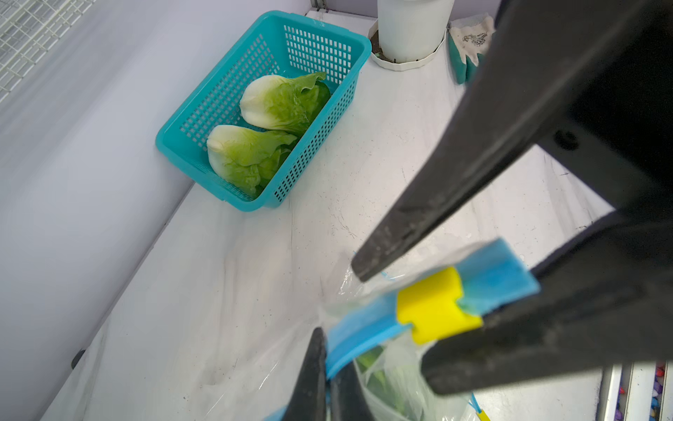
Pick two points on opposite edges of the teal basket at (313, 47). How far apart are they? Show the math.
Physical size ≈ 35.9 cm
Edge pixels: (205, 188), (325, 22)
Apparent size = √((325 − 205)² + (188 − 22)²) = 205 px
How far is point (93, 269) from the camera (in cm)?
41.6
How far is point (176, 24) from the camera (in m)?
0.395
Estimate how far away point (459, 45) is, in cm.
48.3
